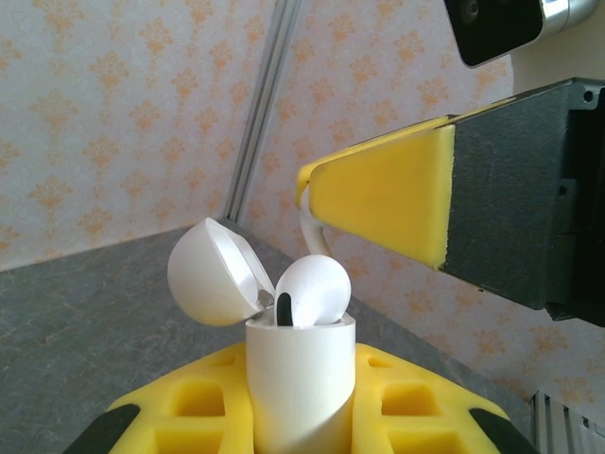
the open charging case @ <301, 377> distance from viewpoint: 61 mm
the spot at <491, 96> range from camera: 610 mm
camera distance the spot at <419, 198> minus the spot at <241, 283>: 23 mm
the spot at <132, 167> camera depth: 650 mm
